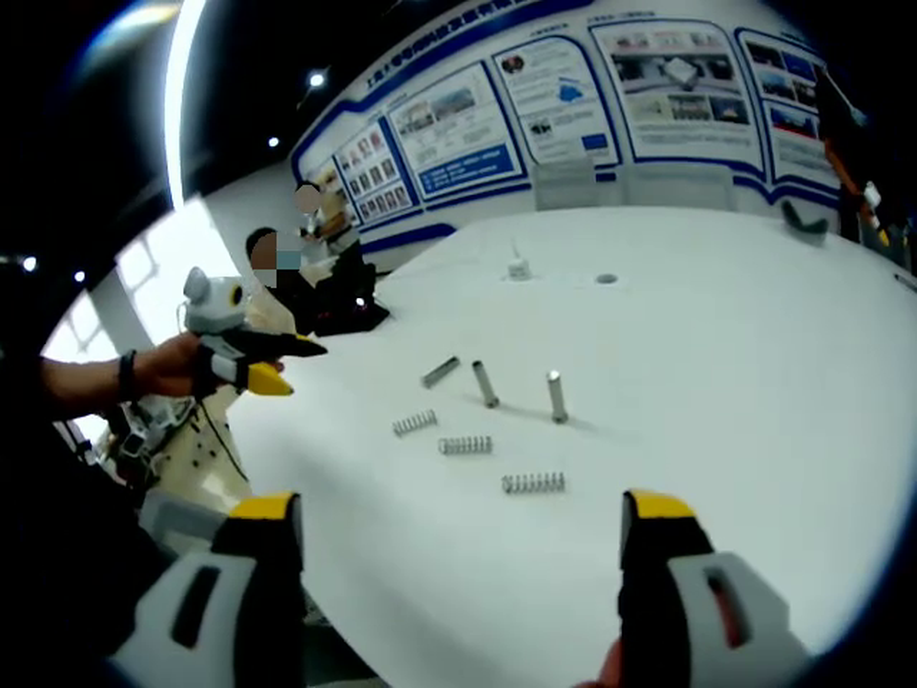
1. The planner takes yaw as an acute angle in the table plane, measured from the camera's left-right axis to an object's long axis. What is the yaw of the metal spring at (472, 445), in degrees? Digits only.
10
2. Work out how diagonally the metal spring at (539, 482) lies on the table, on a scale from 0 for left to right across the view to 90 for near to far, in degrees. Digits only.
11
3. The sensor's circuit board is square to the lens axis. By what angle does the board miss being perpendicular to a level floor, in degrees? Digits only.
31
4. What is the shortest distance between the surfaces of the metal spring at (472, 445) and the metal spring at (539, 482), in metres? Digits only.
0.044
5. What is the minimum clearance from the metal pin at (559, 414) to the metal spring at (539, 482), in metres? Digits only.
0.060
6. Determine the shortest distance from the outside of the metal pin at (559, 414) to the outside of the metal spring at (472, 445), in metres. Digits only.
0.062
